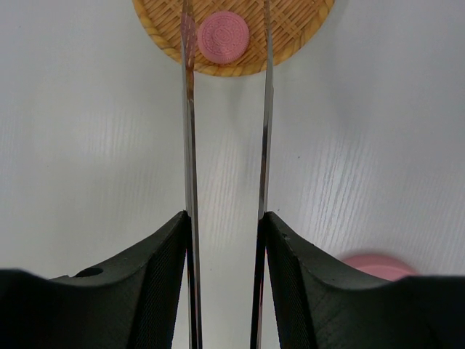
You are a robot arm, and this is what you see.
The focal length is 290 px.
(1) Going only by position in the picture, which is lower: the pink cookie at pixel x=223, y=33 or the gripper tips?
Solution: The gripper tips.
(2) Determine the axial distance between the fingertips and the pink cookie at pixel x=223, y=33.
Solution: 6.4 inches.
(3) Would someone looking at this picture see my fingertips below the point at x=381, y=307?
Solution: No.
